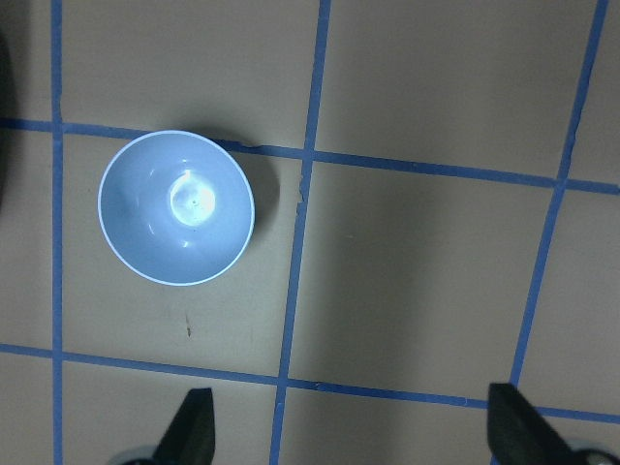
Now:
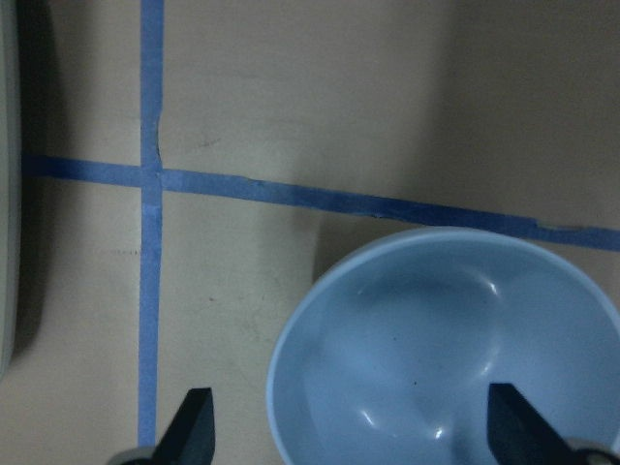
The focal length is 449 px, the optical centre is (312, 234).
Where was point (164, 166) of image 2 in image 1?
[63, 121]
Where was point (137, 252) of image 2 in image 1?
[50, 165]
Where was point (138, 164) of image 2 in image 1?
[50, 120]
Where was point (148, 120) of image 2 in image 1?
[55, 98]
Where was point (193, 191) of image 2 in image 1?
[77, 133]
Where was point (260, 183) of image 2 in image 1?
[109, 128]
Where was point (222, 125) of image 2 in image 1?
[90, 100]
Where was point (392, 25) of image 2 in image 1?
[164, 54]
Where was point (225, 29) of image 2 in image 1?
[89, 56]
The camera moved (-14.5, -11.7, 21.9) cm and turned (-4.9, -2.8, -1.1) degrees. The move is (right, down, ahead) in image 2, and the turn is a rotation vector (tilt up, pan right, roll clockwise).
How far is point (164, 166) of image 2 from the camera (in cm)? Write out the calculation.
Match in image 1: (63, 121)
Lens distortion: small
With the camera's turn undone = (63, 121) rotated by (4.9, 2.8, 1.1) degrees = (88, 78)
Shift in y = 78 - 166 = -88 px
Pixels from centre = 78 - 234 = -156 px
Depth = (focal length · move down - pixels from centre · move ahead) / shift = (449 · (-11.7) - (-156) · 21.9) / (-88) = (-5253.3 - (-3416.4)) / (-88) = -1836.9 / (-88) = 20.9 cm
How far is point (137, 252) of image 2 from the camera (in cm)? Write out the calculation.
Match in image 1: (50, 165)
Lens distortion: small
With the camera's turn undone = (50, 165) rotated by (4.9, 2.8, 1.1) degrees = (76, 123)
Shift in y = 123 - 252 = -129 px
Pixels from centre = 123 - 234 = -111 px
Depth = (focal length · move down - pixels from centre · move ahead) / shift = (449 · (-11.7) - (-111) · 21.9) / (-129) = (-5253.3 - (-2430.9)) / (-129) = -2822.4 / (-129) = 21.9 cm
